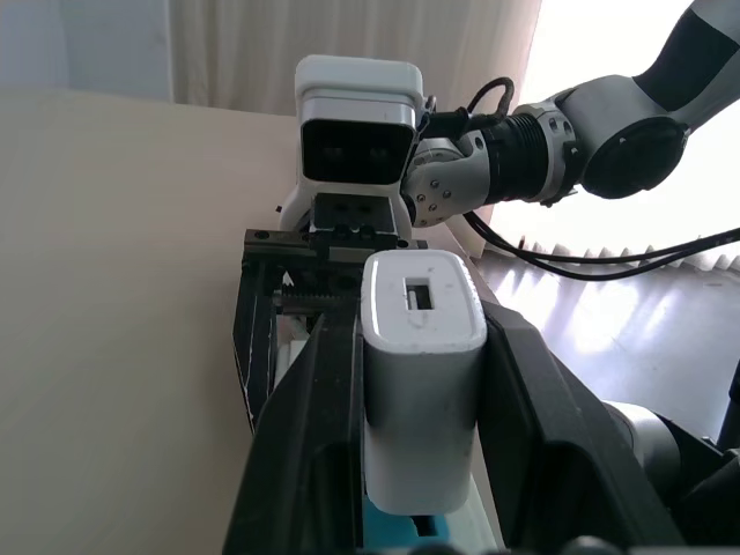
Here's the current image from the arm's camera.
<question>what's the real distance pixel (397,271) to pixel (445,483)
Measure in m. Roughly is fine. Answer in a sentence.</question>
<answer>My estimate is 0.05 meters.</answer>
<question>what's the real distance pixel (629,193) to the white charger @ (421,380)
Measure in m. Roughly is fine. Answer in a sentence.</question>
<answer>My estimate is 0.27 meters.</answer>
<question>what's the real distance pixel (369,222) to pixel (404,365)
Measure in m. Roughly is fine. Answer in a sentence.</question>
<answer>My estimate is 0.12 meters.</answer>
<question>what's the real distance pixel (347,375) to pixel (652,168)
Measure in m. Roughly is fine. Answer in a sentence.</question>
<answer>My estimate is 0.28 meters.</answer>
<question>Less than 0.037 meters from the camera: is that where the white charger @ (421,380) is?</question>
<answer>nope</answer>
